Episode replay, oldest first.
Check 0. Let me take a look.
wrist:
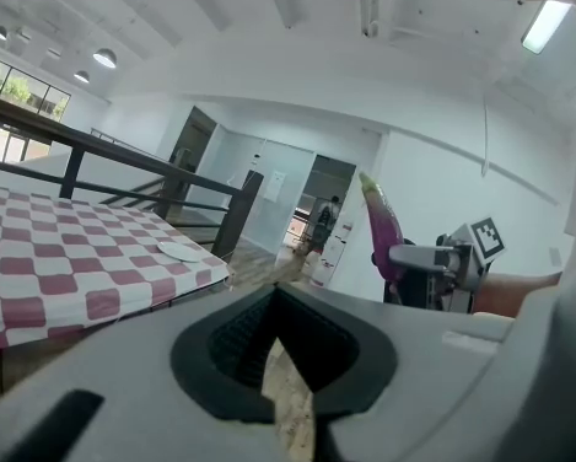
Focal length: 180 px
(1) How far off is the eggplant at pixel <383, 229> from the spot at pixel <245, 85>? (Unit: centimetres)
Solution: 271 cm.
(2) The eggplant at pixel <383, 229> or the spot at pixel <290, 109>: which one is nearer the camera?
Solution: The eggplant at pixel <383, 229>.
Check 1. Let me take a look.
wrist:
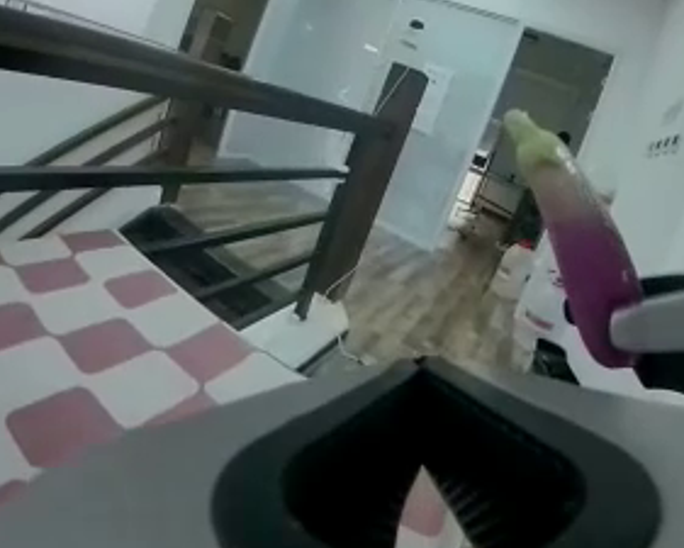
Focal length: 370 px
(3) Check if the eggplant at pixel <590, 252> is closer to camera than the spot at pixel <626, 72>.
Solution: Yes.
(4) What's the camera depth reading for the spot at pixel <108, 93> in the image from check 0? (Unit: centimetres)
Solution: 322 cm.
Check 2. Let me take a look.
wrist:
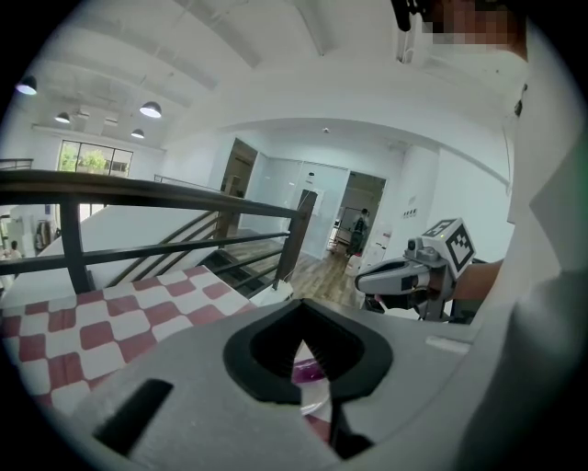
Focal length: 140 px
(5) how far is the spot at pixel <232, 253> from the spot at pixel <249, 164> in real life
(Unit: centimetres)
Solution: 389 cm.
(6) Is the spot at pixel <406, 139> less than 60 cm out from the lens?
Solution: No.
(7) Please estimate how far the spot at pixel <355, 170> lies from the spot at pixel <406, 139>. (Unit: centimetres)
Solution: 194 cm.
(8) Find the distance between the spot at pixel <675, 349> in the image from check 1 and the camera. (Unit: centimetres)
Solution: 15 cm.
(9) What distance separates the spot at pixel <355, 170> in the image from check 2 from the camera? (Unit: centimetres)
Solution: 301 cm.
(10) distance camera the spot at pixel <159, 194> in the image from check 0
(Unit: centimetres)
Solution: 243 cm.
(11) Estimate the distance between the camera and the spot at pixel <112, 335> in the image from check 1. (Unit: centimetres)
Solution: 40 cm.
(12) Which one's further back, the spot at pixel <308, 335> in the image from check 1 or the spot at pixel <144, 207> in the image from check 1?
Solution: The spot at pixel <144, 207> in the image from check 1.
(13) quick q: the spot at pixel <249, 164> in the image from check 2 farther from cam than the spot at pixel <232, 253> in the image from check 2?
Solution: Yes.
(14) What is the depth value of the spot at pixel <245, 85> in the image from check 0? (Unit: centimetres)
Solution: 199 cm.
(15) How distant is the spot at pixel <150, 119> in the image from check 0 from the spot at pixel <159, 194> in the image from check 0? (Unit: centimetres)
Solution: 210 cm.
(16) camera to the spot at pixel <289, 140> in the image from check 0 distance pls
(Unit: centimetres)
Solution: 382 cm.
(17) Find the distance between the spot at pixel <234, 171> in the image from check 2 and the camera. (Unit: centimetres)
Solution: 479 cm.
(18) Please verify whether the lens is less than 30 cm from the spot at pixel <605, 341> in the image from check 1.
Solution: Yes.
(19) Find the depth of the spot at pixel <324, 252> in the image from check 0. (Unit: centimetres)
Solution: 307 cm.
